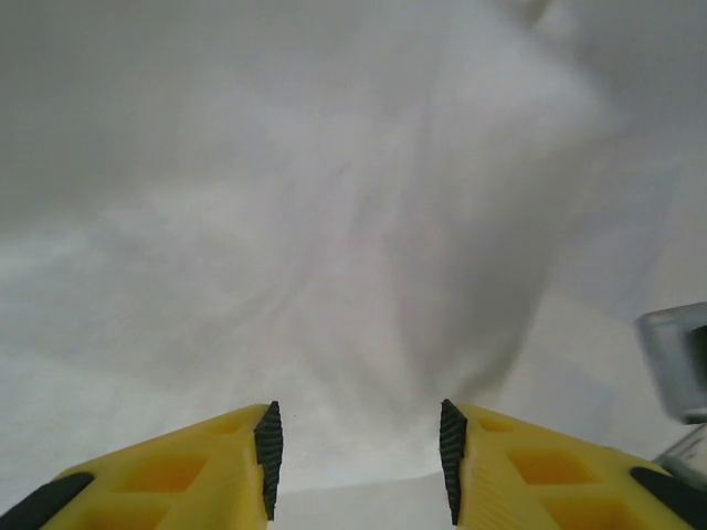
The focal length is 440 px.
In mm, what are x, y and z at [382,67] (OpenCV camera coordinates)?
(11, -77, 169)

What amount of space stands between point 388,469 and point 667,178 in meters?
0.286

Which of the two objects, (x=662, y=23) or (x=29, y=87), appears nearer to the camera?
(x=29, y=87)

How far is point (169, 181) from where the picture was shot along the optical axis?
0.143m

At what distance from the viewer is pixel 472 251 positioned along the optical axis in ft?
0.760

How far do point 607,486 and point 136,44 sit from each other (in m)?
0.152

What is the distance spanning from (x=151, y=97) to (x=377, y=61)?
0.084m

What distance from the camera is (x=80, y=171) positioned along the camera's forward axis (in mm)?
129

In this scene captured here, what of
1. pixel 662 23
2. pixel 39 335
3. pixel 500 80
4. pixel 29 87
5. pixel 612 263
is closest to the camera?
pixel 29 87

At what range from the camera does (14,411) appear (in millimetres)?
142

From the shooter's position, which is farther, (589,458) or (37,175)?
(37,175)

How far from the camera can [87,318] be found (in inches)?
5.66

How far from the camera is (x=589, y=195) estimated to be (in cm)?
27.2

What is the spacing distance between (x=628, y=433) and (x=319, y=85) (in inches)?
19.47

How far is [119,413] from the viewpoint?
0.160 metres

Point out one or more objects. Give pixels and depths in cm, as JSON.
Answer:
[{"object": "white cloth", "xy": [331, 220], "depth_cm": 18.0}]

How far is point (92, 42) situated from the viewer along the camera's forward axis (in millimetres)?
120

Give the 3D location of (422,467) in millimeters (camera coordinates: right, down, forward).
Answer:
(44, 131, 279)
